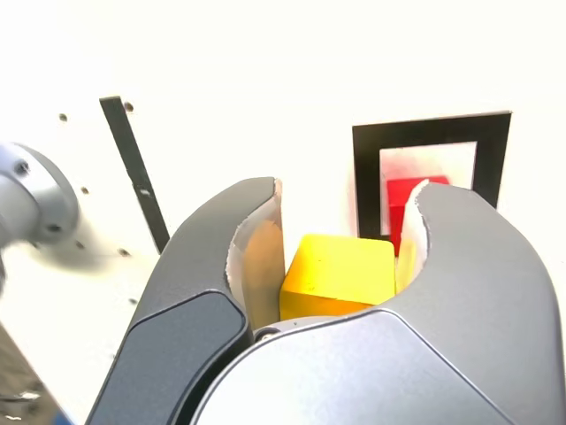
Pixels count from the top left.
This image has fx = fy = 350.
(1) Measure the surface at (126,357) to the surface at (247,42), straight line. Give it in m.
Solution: 0.214 meters
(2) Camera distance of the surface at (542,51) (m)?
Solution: 0.197 meters
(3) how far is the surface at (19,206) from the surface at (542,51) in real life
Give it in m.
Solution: 0.399 meters
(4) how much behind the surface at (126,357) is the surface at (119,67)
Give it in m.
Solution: 0.189 meters
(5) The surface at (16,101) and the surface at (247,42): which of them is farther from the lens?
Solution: the surface at (16,101)
